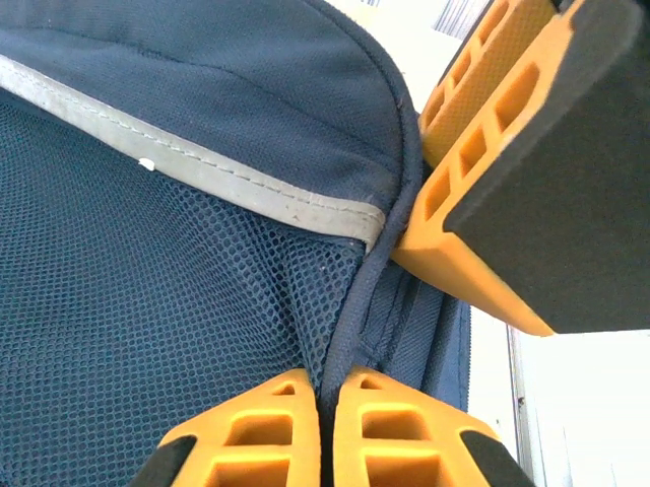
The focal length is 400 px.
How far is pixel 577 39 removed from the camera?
0.181 feet

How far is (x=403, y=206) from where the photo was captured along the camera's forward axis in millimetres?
93

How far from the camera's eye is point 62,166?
0.143 meters

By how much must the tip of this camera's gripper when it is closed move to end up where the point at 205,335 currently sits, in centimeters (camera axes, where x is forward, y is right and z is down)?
(2.2, -3.5, -0.7)

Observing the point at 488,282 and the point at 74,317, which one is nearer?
the point at 488,282

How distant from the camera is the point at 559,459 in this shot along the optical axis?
228mm

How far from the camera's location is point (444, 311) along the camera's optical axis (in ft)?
0.371

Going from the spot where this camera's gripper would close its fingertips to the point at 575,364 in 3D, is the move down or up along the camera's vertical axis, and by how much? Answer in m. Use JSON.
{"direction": "down", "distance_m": 0.051}

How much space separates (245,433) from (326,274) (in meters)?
0.037

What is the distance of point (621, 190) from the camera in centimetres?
5.6

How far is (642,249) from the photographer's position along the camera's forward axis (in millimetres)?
62

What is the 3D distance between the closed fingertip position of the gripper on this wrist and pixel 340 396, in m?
0.020

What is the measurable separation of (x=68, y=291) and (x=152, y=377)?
42 millimetres

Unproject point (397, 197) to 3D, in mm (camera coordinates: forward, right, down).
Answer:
(95, 18, -10)

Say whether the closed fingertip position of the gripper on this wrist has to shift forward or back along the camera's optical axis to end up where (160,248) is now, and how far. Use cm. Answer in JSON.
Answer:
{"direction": "forward", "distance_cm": 3.3}

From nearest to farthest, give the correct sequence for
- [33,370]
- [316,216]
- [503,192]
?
1. [503,192]
2. [316,216]
3. [33,370]

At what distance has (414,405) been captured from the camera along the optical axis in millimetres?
71

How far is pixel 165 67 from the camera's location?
102 millimetres

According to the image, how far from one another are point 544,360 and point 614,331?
0.716 ft

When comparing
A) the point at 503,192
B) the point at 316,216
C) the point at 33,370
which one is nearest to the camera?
the point at 503,192

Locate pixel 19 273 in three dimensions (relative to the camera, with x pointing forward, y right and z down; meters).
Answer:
(0.127, -0.097, 0.011)

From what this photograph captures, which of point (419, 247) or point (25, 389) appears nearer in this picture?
point (419, 247)

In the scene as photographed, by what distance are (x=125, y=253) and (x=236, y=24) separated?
0.078 m

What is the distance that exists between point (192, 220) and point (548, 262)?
9.2 centimetres

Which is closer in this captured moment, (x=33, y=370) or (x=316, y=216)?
(x=316, y=216)

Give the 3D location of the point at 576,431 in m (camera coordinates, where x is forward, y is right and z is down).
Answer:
(0.240, 0.157, 0.117)

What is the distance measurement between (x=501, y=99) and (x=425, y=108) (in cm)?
4.5
